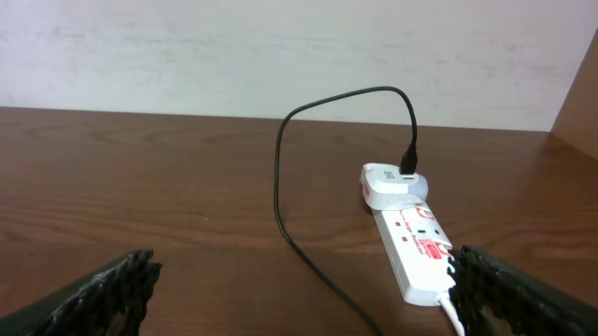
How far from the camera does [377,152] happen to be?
51.6cm

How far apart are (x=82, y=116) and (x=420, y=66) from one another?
658mm

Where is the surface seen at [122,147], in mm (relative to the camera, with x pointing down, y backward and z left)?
(-31, -490, 283)

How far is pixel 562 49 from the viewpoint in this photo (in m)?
0.560

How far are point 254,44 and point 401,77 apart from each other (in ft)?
0.940

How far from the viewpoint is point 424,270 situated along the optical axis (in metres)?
0.278

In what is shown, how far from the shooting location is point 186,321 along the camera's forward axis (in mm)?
250

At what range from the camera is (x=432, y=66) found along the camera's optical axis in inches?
22.58

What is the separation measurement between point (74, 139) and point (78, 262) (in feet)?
0.983

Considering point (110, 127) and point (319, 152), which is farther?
point (110, 127)

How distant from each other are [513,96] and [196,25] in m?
0.628

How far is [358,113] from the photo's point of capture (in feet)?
2.031

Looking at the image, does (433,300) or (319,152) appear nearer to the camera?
(433,300)

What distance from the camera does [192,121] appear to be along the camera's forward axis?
591 millimetres

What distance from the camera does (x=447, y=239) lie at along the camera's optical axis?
0.316 metres

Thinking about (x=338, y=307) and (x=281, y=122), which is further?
(x=281, y=122)

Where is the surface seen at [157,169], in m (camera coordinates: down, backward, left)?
(0.004, -0.441, 0.202)
